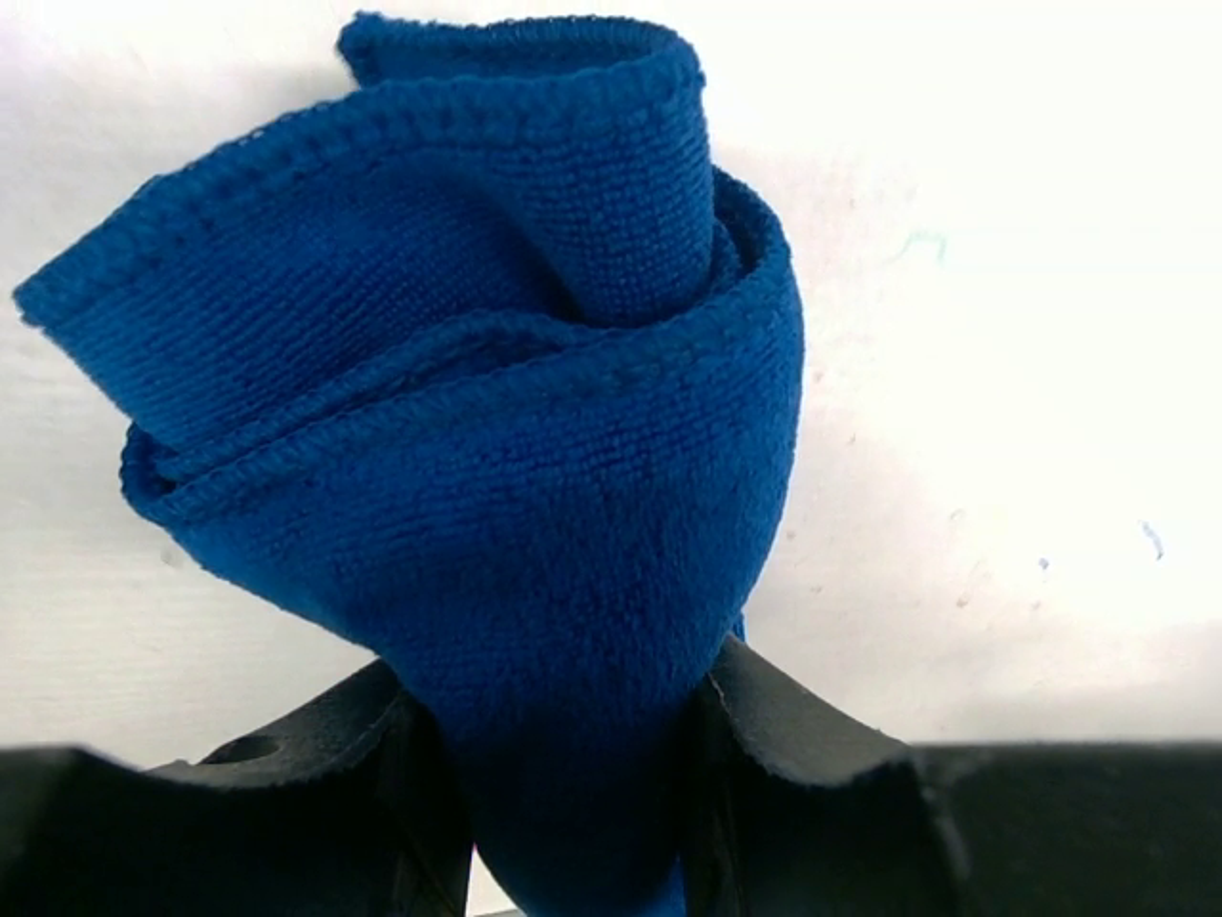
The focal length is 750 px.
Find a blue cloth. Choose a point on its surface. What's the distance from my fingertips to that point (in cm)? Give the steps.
Where the fingertips would meet: at (582, 588), depth: about 14.8 cm
Blue cloth: at (447, 344), depth: about 7.2 cm
Forward = object depth - fingertip depth = 7.2 - 14.8 = -7.6 cm
Right of the fingertips: about -0.9 cm
Down from the fingertips: about -3.6 cm
Straight-line distance = sqrt(forward^2 + right^2 + down^2) = sqrt((-7.6)^2 + (-0.9)^2 + (-3.6)^2) = 8.5 cm
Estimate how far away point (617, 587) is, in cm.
8.1
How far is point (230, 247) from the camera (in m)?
0.064
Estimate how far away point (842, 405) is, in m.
0.200
